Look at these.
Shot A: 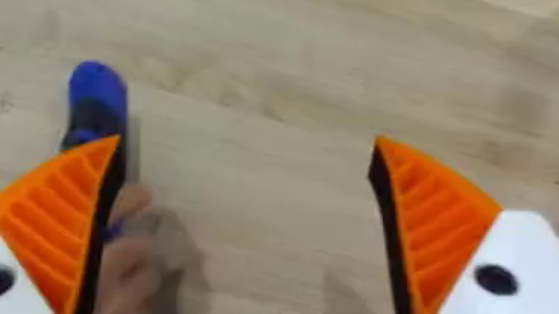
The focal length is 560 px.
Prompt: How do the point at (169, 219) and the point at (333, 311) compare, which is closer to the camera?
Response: The point at (169, 219)

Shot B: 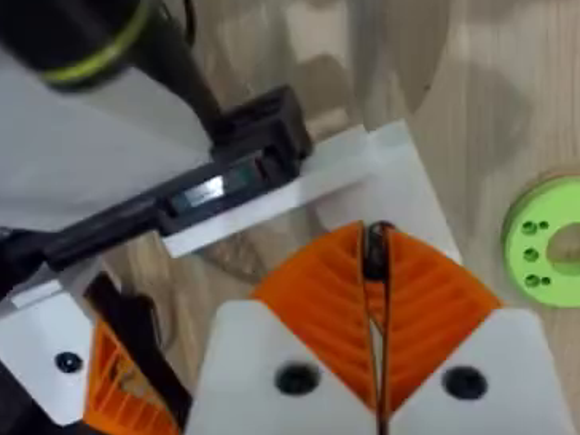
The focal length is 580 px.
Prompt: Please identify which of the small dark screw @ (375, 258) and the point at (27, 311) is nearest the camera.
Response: The small dark screw @ (375, 258)

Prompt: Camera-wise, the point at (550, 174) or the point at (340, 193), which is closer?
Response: The point at (340, 193)

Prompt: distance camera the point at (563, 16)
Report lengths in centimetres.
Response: Approximately 31.8cm

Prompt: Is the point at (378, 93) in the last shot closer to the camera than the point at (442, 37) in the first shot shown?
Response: Yes

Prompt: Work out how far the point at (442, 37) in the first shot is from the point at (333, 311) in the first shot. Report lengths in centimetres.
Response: Approximately 23.9cm

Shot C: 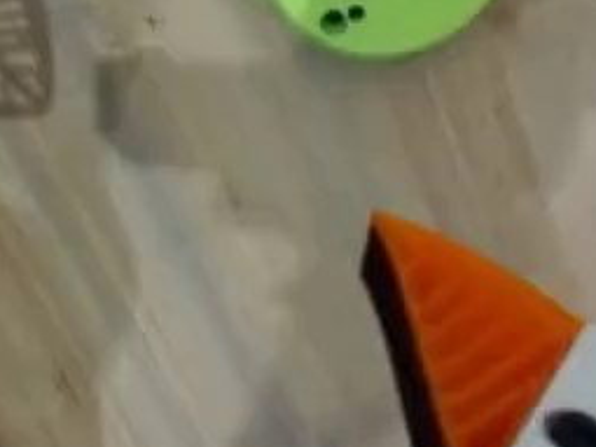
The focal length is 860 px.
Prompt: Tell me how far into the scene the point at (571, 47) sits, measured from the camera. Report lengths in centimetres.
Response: Approximately 34.5cm

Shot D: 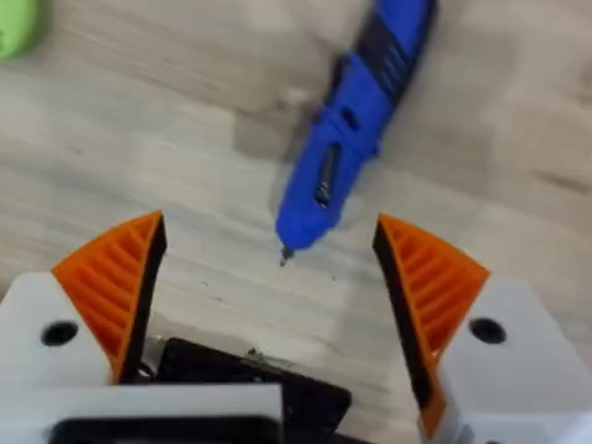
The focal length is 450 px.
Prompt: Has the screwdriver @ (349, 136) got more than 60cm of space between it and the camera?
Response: No

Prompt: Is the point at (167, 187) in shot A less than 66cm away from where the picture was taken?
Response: Yes

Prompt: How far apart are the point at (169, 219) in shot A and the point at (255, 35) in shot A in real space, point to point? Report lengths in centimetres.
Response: Approximately 14.9cm

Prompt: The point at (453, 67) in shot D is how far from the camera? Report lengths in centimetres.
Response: Approximately 32.9cm

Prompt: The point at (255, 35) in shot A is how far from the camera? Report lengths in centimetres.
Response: Approximately 40.0cm

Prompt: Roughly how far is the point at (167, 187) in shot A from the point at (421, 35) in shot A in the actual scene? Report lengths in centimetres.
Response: Approximately 22.9cm

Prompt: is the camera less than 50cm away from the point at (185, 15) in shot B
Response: Yes

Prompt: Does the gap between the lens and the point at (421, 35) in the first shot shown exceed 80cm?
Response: No

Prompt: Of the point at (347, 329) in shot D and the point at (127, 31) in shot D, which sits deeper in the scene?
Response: The point at (347, 329) in shot D

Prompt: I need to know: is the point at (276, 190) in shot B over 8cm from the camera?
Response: Yes

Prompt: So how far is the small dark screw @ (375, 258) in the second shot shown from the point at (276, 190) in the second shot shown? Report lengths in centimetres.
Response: Approximately 3.9cm

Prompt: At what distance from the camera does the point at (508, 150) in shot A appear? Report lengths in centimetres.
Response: Approximately 49.1cm

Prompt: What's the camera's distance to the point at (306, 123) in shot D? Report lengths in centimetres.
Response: Approximately 35.1cm

